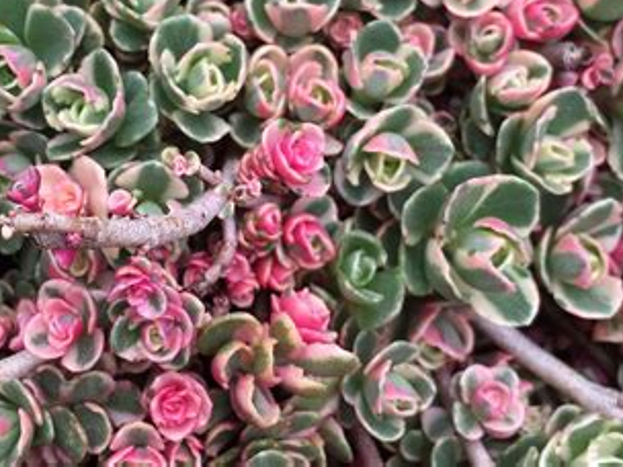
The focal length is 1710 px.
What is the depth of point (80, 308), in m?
0.280
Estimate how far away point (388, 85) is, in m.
0.298
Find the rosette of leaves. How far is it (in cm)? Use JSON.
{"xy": [17, 48], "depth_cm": 29.2}
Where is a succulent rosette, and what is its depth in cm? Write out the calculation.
Position in the image: (474, 244)
Edges: (431, 185), (529, 320)
Span in the image = sqrt((529 - 431)^2 + (320 - 185)^2) = 167 px
Real span: about 2.9 cm
Distance = focal length * real span / span in the image = 1710 * 2.9 / 167 = 29.7 cm
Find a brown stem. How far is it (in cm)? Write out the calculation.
Position in the image: (117, 226)
Edges: (3, 236), (224, 207)
Span in the image = sqrt((224 - 3)^2 + (236 - 207)^2) = 223 px
Real span: about 3.3 cm
Distance = focal length * real span / span in the image = 1710 * 3.3 / 223 = 25.3 cm
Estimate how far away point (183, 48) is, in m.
0.295
